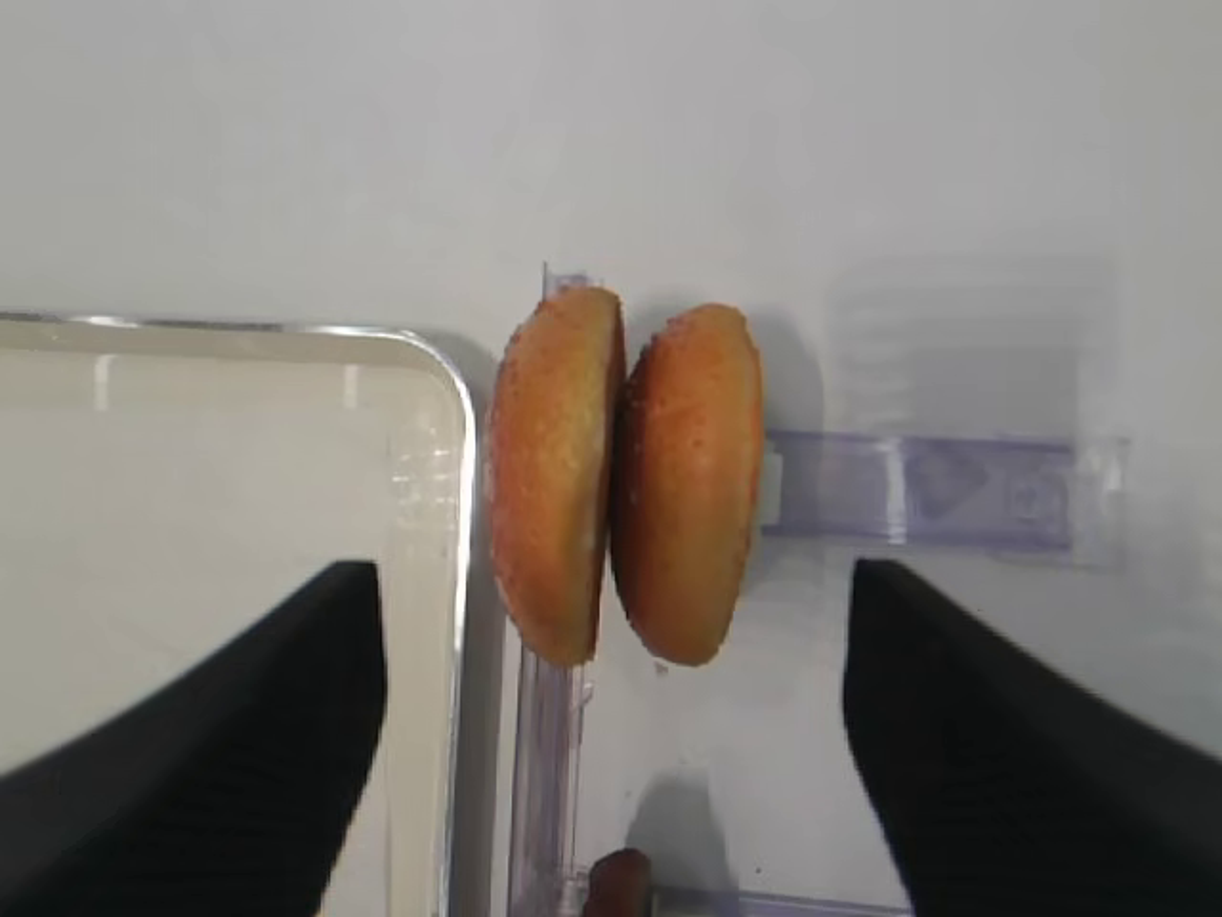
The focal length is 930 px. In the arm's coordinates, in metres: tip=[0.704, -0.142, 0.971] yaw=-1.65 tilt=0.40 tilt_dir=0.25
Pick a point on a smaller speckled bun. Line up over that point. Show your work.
Smaller speckled bun: at (690, 430)
Where the gripper would land: (661, 541)
Gap right in the image ≈ 0.006 m
Gap up in the image ≈ 0.025 m
Image right, in the arm's axes = (cos(yaw), sin(yaw)) = (cos(-1.65), sin(-1.65)) = (-0.079, -0.997)
Image up, in the arm's axes = (-sin(yaw), cos(yaw)) = (0.997, -0.079)
Move = gap right × image right + gap up × image up = 0.006 × (-0.079, -0.997) + 0.025 × (0.997, -0.079) = (0.024, -0.008) m
New position = tip + move = (0.704, -0.142) + (0.024, -0.008) = (0.728, -0.150) m
Length of the move = √(0.024² + (-0.008)²) = 0.025 m
Lined up before moving (within 0.02 m)? 0.025 ≥ 0.02, so no
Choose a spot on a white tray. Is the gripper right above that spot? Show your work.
White tray: at (193, 467)
Where the gripper would land: (661, 541)
Gap right in the image ≈ -0.165 m
Gap up in the image ≈ 0.010 m
Image right, in the arm's axes = (cos(yaw), sin(yaw)) = (cos(-1.65), sin(-1.65)) = (-0.079, -0.997)
Image up, in the arm's axes = (-sin(yaw), cos(yaw)) = (0.997, -0.079)
Move = gap right × image right + gap up × image up = -0.165 × (-0.079, -0.997) + 0.010 × (0.997, -0.079) = (0.023, 0.164) m
New position = tip + move = (0.704, -0.142) + (0.023, 0.164) = (0.727, 0.022) m
Length of the move = √(0.023² + 0.164²) = 0.166 m
Lined up (within 0.02 m)? 0.166 ≥ 0.02, so no
